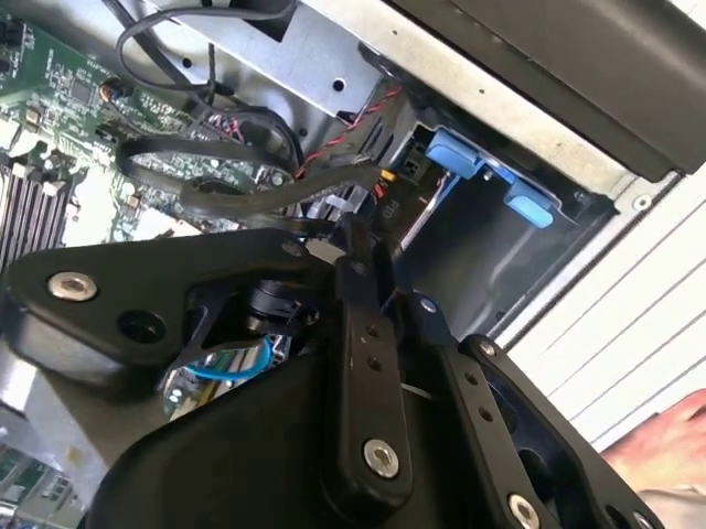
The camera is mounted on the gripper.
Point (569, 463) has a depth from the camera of 9 cm.
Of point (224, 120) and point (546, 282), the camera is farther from point (224, 120).
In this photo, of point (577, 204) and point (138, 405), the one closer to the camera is point (138, 405).
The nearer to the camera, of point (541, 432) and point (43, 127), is point (541, 432).
